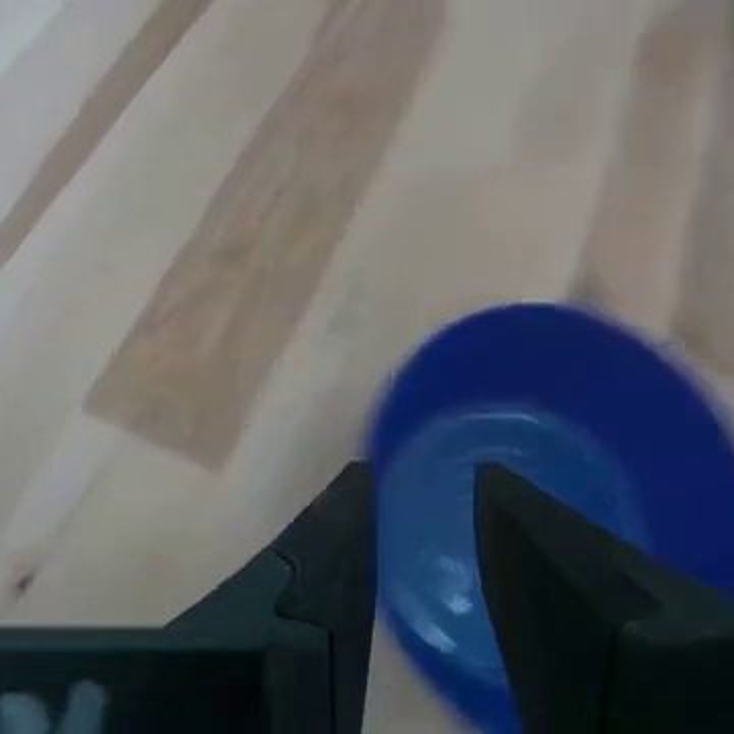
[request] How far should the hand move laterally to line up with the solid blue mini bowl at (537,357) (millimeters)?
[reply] right by 43
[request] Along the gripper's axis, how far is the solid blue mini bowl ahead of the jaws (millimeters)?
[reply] 96
